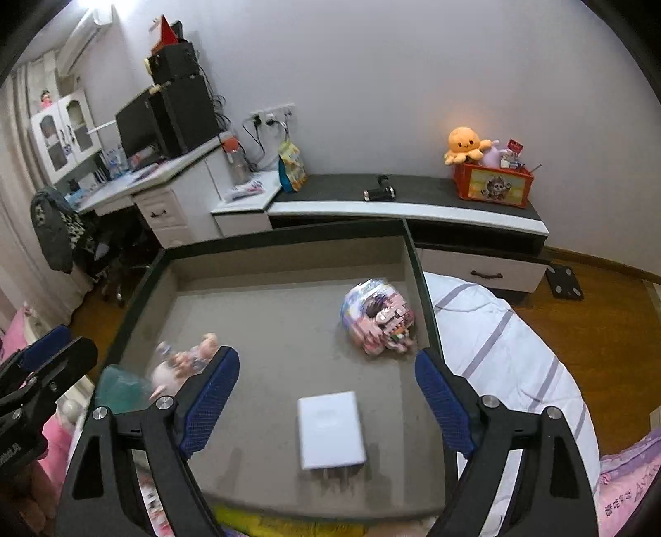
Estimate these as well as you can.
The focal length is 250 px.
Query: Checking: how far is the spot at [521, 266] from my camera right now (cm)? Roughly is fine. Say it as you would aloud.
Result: eighty-two centimetres
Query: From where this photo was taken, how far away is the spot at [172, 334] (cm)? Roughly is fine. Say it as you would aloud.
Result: twenty-four centimetres
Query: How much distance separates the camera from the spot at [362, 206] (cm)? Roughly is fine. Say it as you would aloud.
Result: ninety-three centimetres
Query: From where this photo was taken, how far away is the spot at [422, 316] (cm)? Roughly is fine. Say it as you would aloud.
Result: eighteen centimetres
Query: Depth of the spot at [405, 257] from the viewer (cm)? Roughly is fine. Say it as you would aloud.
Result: twenty-three centimetres
